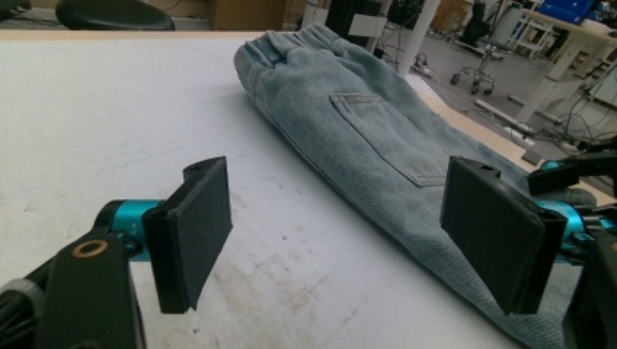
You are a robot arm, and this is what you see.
1. So how far away from us is the surface at (381,317) in this picture? Measure in centimeters. No need to be exact. Answer in JSON.
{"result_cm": 16}
2. What's the z-distance of the shorts seen at (364,124) from the camera? Measure in centimeters. No need to be exact. Answer in JSON.
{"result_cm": 25}
3. camera distance: the surface at (531,234) less than the surface at (574,31)? Answer in JSON.
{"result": true}
4. how far away is the surface at (531,234) from the shorts seen at (364,124)
Measure in centimeters. No need to be exact. Answer in JSON.
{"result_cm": 19}
5. farther from camera: the surface at (202,58) or the surface at (149,268)? Answer in JSON.
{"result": "surface at (202,58)"}
